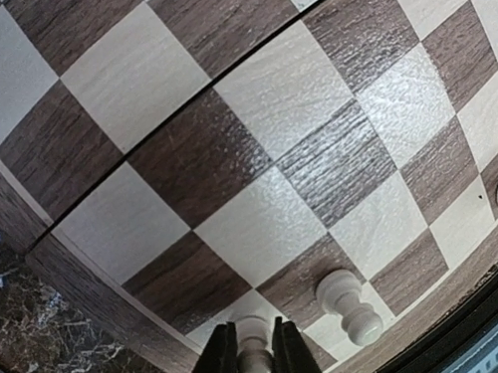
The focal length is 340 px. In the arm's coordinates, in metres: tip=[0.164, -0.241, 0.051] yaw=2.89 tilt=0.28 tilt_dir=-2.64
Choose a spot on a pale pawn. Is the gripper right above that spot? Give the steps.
Pale pawn: pixel (252, 331)
Going straight down, the gripper lands at: (245, 307)
Gap right in the image: about -0.002 m
Gap up in the image: about 0.008 m (as if seen from straight overhead; perspective puts the point's pixel below the landing spot)
Image right, in the arm's axes = (cos(yaw), sin(yaw)) = (cos(2.89), sin(2.89)) = (-0.969, 0.249)
Image up, in the arm's axes = (-sin(yaw), cos(yaw)) = (-0.249, -0.969)
Move = gap right * image right + gap up * image up = -0.002 * (-0.969, 0.249) + 0.008 * (-0.249, -0.969) = (0.000, -0.008) m
Target = tip + move = (0.164, -0.241) + (0.000, -0.008) = (0.164, -0.249) m
Distance to move = sqrt(0.000^2 + (-0.008)^2) = 0.008 m
Lined up (within 0.02 m)? 0.008 < 0.02, so yes
